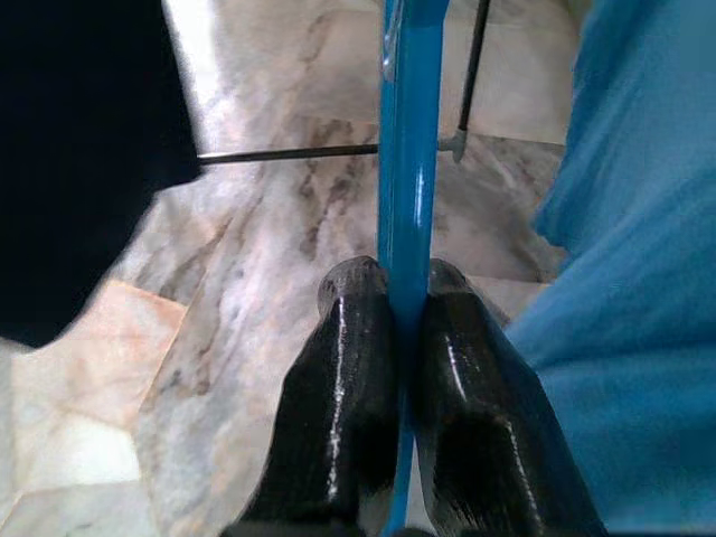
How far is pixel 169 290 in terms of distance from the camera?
0.746 m

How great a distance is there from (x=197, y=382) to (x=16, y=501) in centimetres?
28.2

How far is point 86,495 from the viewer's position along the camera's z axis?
633mm

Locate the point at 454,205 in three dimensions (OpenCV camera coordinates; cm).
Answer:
(17.1, -10.2, 81.8)

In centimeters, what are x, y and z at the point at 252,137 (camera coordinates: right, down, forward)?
(-20.4, -23.5, 85.2)

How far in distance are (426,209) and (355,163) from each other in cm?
78.7

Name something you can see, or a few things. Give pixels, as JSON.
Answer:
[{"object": "blue hanger", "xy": [406, 167]}]

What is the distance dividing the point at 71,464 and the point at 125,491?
0.092 m

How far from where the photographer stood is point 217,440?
664 mm

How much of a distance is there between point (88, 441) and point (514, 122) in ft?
2.984

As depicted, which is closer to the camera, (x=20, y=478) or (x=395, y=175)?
(x=395, y=175)

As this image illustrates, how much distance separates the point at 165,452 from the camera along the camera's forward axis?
2.150 ft

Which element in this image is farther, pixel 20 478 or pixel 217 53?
pixel 217 53

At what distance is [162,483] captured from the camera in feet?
2.101

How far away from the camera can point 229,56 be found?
91.4 centimetres

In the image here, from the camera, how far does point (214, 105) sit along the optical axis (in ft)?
2.862

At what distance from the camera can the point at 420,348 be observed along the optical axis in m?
0.074
